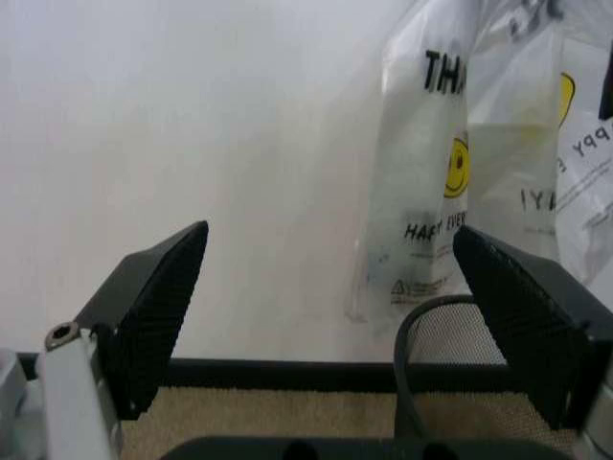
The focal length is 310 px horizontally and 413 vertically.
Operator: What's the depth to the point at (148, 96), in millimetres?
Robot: I'd estimate 444 millimetres.
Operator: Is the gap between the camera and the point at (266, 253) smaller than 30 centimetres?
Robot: No
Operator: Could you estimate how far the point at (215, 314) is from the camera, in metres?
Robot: Roughly 0.564 metres.
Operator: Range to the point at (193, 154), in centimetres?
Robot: 47.2 centimetres.
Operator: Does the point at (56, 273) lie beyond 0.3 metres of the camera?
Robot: Yes
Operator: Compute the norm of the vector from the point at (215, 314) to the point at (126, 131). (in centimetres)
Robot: Approximately 26.8 centimetres.
